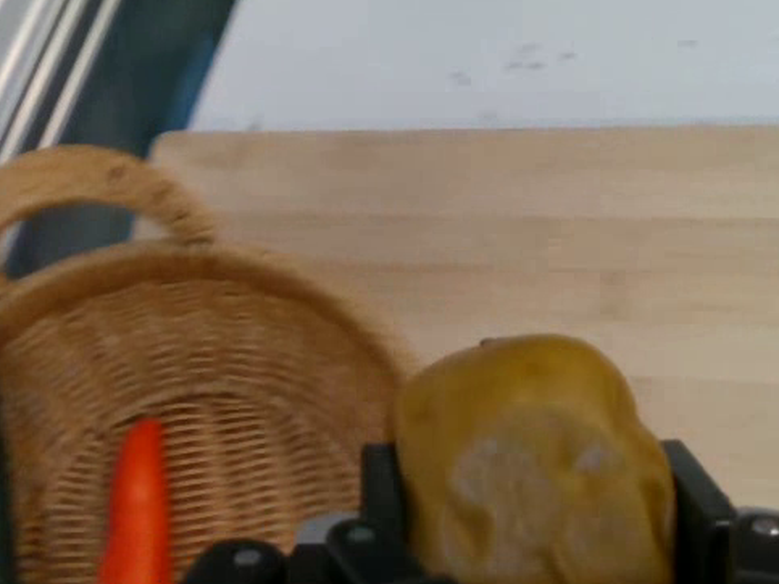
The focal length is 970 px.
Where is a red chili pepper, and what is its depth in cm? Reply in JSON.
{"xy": [131, 550], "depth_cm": 40.1}
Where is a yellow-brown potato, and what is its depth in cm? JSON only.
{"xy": [537, 478], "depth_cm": 15.0}
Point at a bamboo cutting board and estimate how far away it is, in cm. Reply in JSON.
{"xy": [600, 242], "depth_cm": 43.7}
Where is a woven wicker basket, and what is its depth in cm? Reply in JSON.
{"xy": [262, 341], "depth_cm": 41.7}
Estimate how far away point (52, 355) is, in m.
0.435
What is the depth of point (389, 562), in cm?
12.7
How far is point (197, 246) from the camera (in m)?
0.387
